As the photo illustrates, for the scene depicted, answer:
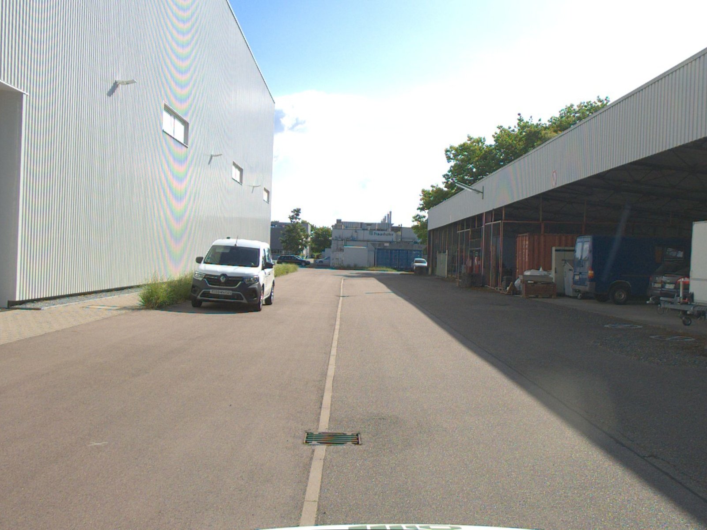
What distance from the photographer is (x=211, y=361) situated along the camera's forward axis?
33.1 feet

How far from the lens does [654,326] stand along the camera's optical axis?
1592 centimetres

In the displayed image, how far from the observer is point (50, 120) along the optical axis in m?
16.7

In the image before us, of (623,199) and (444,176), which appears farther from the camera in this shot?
(444,176)

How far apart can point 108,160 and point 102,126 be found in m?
1.00

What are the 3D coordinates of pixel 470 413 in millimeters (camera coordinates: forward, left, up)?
(7222, -1186, -1431)

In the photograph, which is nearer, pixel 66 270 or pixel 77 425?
pixel 77 425

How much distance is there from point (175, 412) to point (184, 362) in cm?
313

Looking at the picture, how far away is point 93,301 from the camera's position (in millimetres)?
18454

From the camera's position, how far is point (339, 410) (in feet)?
25.0

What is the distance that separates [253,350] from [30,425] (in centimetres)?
546

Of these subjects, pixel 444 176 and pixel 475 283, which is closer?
pixel 475 283

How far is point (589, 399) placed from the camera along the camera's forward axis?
771 centimetres

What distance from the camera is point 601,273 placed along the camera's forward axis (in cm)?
2440

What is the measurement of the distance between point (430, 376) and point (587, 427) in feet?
10.3

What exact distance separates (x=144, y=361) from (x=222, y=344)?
2.33 metres

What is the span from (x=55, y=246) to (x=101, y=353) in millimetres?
7958

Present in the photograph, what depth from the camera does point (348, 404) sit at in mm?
7753

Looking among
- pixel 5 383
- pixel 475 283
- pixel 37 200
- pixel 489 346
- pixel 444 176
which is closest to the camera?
pixel 5 383

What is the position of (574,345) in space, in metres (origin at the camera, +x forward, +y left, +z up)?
(12.60, -3.92, -1.36)

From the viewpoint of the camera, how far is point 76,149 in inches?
721

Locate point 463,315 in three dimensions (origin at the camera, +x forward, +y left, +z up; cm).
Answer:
(1871, -289, -127)

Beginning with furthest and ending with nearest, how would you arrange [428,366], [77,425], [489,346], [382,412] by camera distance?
[489,346] → [428,366] → [382,412] → [77,425]
